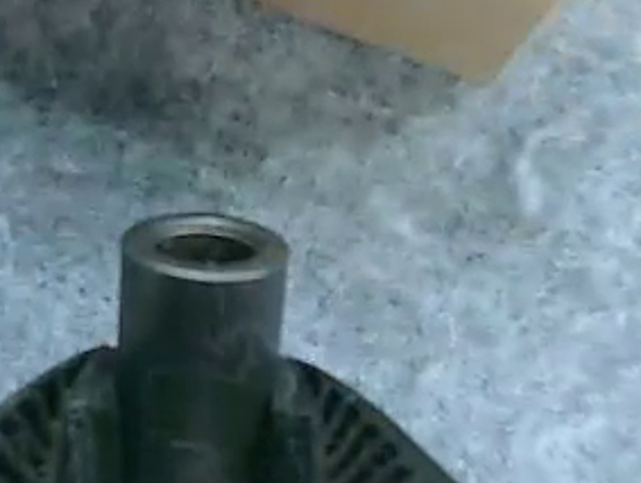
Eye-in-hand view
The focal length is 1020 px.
Operator: distance camera the spot at (413, 250)
Answer in meters.
Robot: In this image, the depth of the spot at (413, 250) is roughly 0.178m.
Operator: Of the two, the spot at (399, 5) and the spot at (112, 411), which one is farther back?
Robot: When the spot at (399, 5) and the spot at (112, 411) are compared by camera distance, the farther is the spot at (399, 5).
Operator: Looking from the camera, how much further away is the spot at (515, 261) than the spot at (257, 456)? Answer in meters.
Robot: The depth of the spot at (515, 261) minus the depth of the spot at (257, 456) comes out to 0.060m.
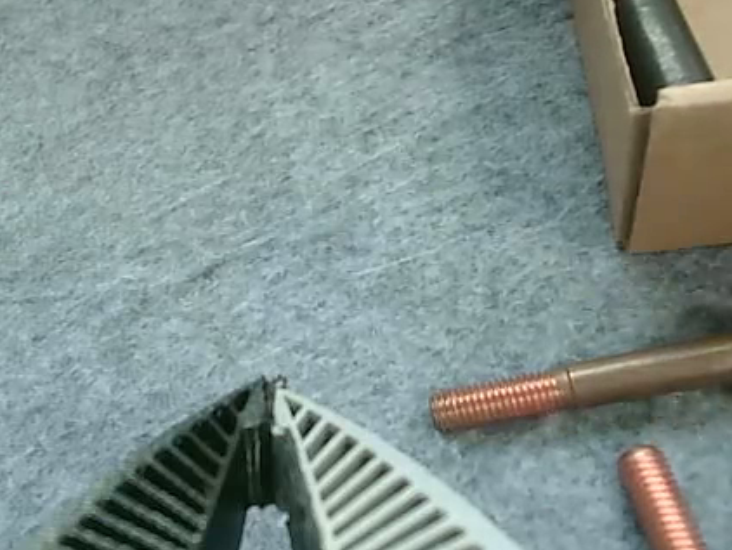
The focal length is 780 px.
Operator: distance camera the spot at (37, 373)
Answer in meters.
Robot: In this image, the depth of the spot at (37, 373) is roughly 0.206m.
Operator: Looking from the camera, how much further away is the spot at (42, 47) than the spot at (52, 382)? Answer in meters.
Robot: The depth of the spot at (42, 47) minus the depth of the spot at (52, 382) comes out to 0.067m.
